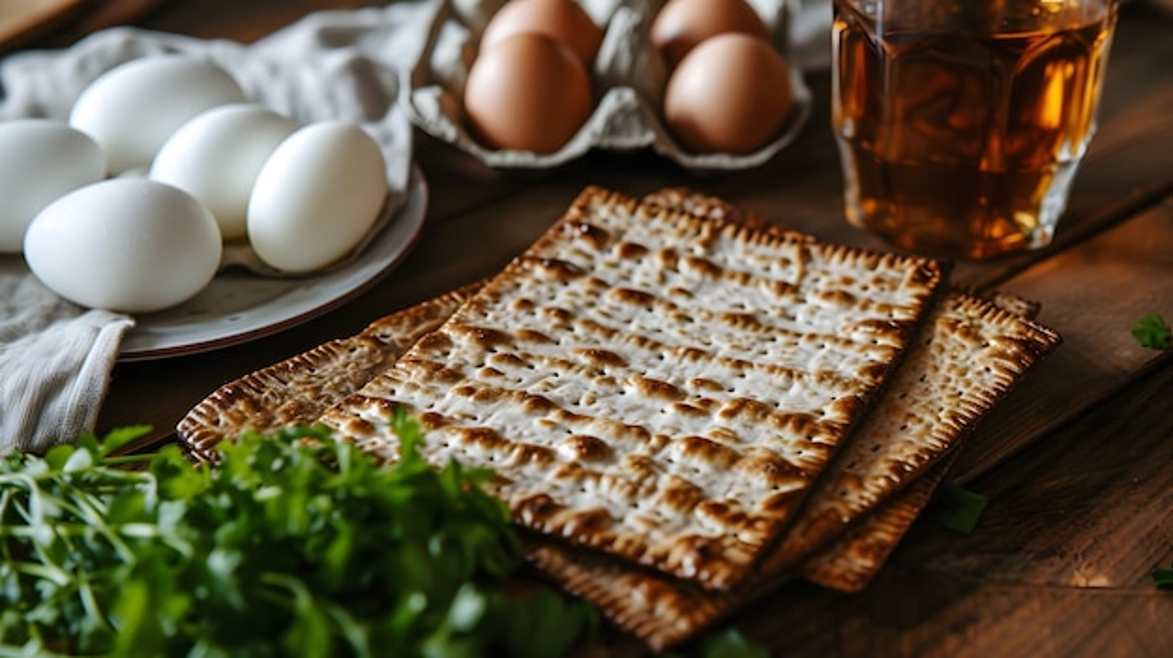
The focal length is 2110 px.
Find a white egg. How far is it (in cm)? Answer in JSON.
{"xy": [124, 246], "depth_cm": 63.5}
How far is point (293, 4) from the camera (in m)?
0.95
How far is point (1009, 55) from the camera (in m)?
0.65
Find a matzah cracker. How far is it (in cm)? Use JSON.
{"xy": [653, 379], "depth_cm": 59.7}
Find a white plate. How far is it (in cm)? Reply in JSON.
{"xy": [272, 299], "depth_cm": 66.4}
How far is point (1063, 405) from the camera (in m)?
0.62
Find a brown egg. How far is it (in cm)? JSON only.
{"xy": [527, 94], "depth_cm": 73.4}
